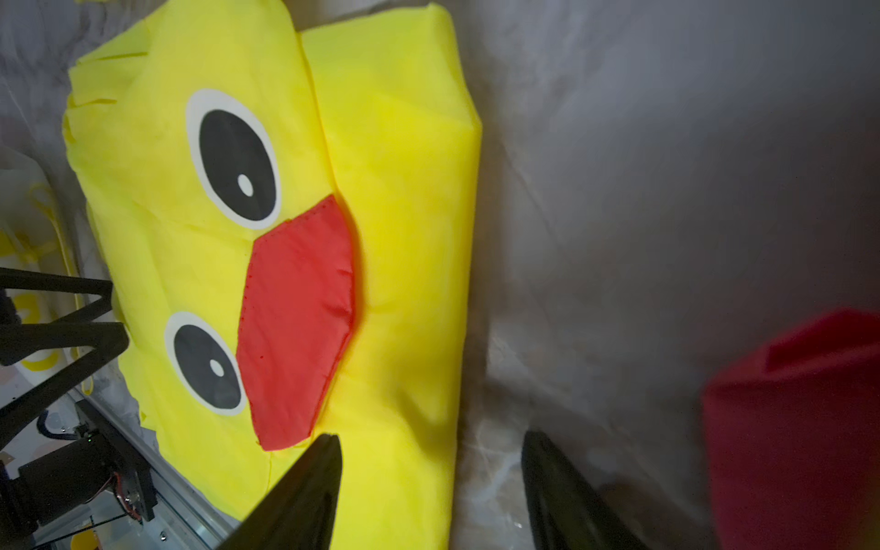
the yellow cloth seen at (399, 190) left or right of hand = left
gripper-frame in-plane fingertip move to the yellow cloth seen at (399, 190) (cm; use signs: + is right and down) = -1.1, -6.8
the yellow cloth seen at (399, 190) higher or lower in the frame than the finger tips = higher
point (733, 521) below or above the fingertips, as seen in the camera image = below
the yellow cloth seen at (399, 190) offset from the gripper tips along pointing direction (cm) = 2.7
